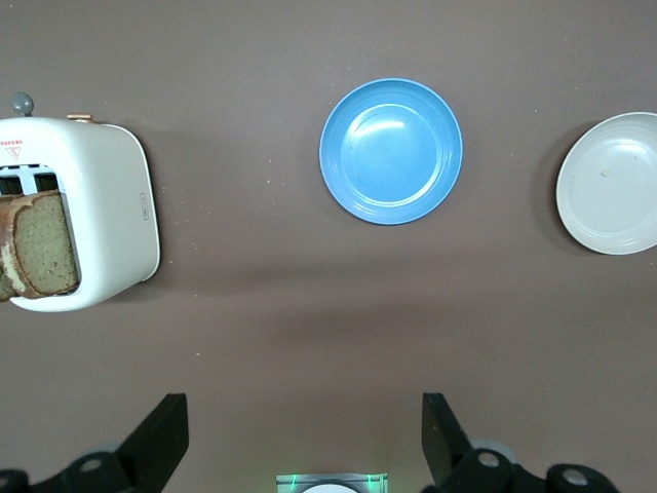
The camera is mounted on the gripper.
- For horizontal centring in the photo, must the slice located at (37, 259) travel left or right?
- right
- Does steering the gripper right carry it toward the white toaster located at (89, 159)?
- no
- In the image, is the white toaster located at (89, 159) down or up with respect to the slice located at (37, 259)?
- up
